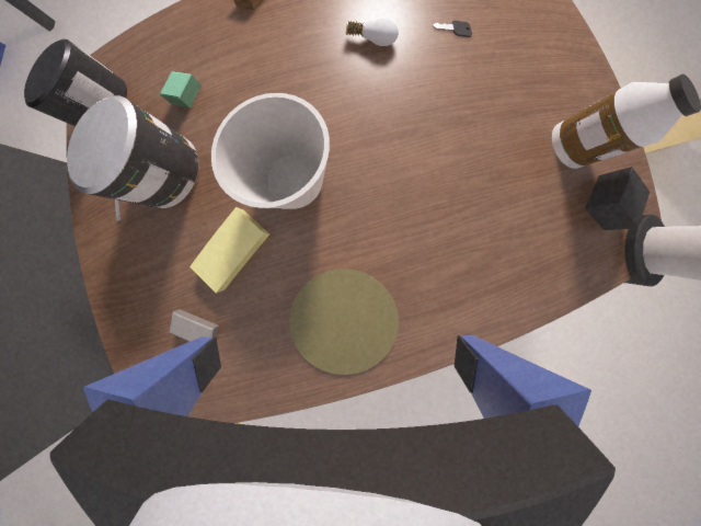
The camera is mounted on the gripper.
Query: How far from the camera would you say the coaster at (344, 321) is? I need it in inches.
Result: The coaster at (344, 321) sits about 10.7 inches away.
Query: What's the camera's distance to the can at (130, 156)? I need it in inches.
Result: Maybe 6.4 inches.
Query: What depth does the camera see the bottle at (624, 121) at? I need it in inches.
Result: That's 6.4 inches.
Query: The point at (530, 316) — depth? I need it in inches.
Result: The depth is 10.9 inches.
